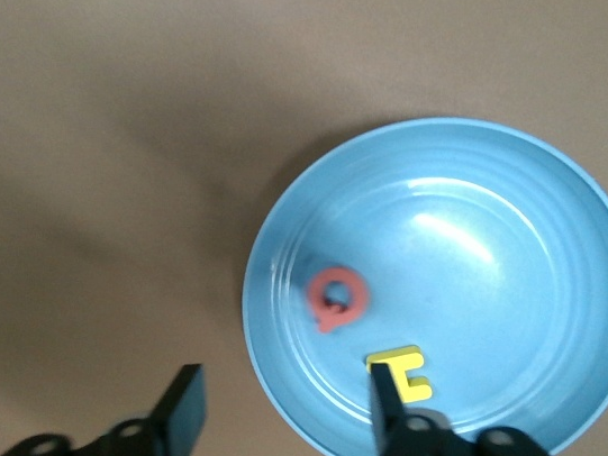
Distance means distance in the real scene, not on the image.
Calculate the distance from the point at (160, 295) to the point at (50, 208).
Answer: 8.2 centimeters
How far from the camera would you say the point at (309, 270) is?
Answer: 23.9 centimeters
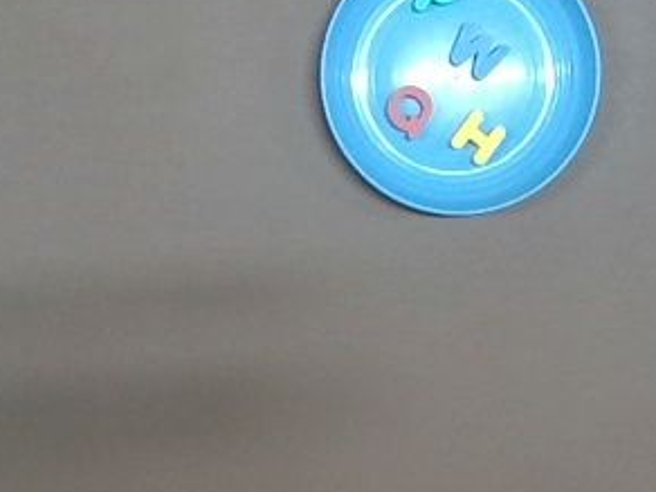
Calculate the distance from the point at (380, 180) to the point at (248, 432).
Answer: 21.5 centimeters
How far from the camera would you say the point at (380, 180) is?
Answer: 62.0 centimeters
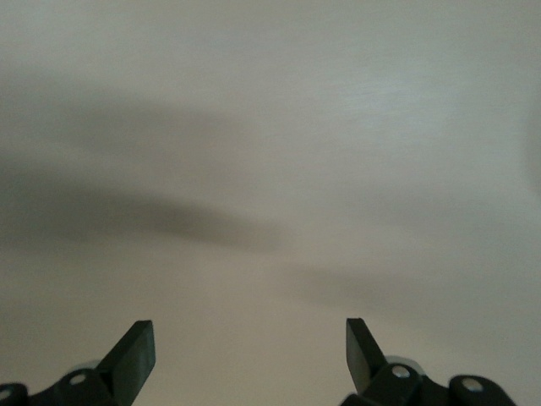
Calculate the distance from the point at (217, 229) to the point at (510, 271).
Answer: 29.5 centimeters
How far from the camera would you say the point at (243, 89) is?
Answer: 25.9 centimeters
